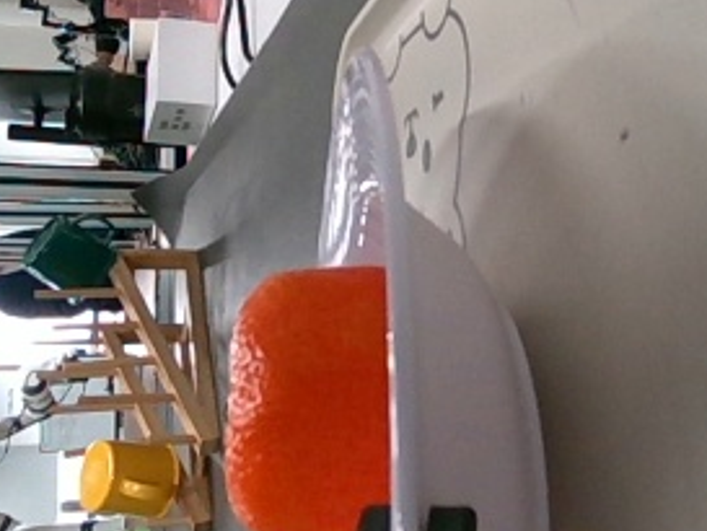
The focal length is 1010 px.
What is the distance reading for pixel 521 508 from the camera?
17.1 centimetres

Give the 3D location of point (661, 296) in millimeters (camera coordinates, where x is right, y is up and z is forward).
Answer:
(57, -6, 181)

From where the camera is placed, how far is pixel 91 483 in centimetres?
96.5

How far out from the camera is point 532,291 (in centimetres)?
23.7

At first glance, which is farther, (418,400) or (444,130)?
(444,130)

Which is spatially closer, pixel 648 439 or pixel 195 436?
pixel 648 439

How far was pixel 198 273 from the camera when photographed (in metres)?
1.079

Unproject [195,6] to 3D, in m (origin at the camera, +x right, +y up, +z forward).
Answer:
(-0.170, 0.283, 1.105)

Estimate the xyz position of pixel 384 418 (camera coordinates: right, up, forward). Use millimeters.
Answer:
(6, -29, 194)

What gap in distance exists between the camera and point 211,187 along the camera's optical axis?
1013mm

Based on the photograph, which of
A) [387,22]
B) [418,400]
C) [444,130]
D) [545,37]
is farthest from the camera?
[387,22]

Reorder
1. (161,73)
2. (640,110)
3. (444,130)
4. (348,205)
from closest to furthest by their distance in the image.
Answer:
(640,110) → (348,205) → (444,130) → (161,73)

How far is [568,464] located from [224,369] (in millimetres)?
686

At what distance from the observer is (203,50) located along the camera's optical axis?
43.33 inches

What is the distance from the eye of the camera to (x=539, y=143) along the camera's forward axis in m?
0.235

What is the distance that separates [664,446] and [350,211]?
120 millimetres

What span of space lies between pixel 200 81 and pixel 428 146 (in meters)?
0.813

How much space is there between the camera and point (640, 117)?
0.622 ft

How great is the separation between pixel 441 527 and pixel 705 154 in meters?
0.077

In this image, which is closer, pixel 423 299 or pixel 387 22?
pixel 423 299

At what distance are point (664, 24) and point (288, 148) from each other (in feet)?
1.419

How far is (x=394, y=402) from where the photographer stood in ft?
0.513
